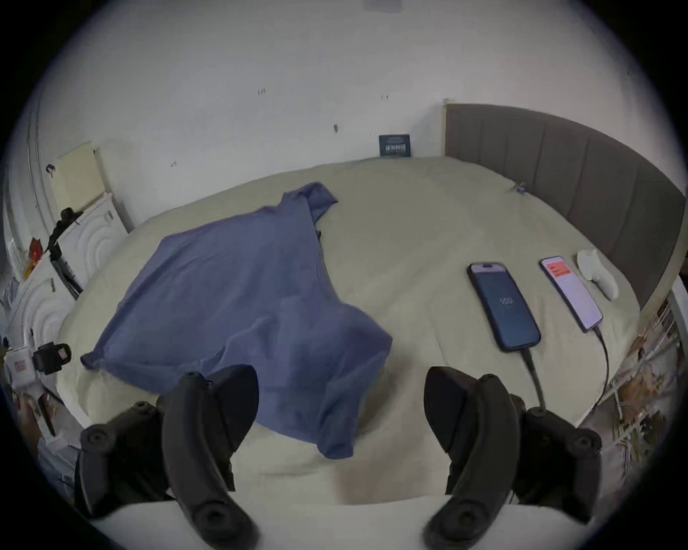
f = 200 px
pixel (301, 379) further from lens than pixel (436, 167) No
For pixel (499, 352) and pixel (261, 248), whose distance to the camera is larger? pixel (261, 248)
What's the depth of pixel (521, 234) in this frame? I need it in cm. 31.0
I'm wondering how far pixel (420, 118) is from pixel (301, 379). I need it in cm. 124.9
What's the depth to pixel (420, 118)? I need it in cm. 83.9
